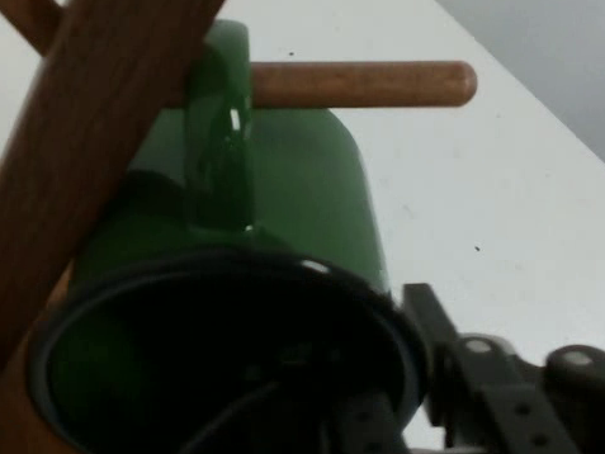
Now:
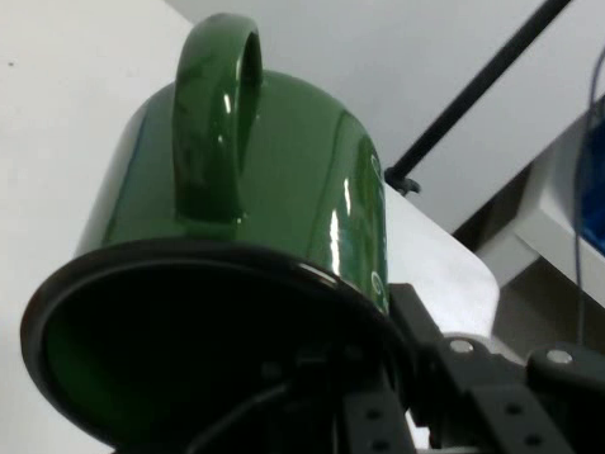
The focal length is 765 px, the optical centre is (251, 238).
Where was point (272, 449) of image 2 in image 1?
moved
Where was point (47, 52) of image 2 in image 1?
[324, 43]
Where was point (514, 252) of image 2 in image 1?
out of view
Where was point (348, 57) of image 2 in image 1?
[597, 77]
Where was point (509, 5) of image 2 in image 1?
out of view
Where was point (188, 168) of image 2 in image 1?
moved
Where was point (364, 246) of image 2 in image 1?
moved
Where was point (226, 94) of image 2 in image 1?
moved
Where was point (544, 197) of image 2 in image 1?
out of view
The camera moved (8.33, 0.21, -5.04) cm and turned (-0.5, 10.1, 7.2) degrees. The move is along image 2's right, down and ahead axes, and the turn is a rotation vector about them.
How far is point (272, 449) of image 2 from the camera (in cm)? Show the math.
Same point in image 1: it moved, so can't triangulate
Estimated depth: about 14.3 cm
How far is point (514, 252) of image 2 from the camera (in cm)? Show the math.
Same point in image 1: out of view, so can't triangulate
Estimated depth: about 106.8 cm
